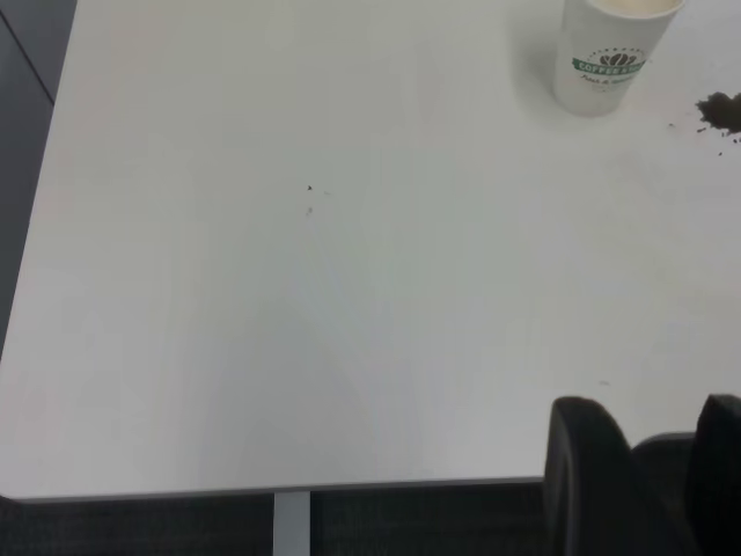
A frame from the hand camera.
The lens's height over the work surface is 48.0 centimetres.
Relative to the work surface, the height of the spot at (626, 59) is 7.7 centimetres.
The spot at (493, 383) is 0.0 centimetres above the work surface.
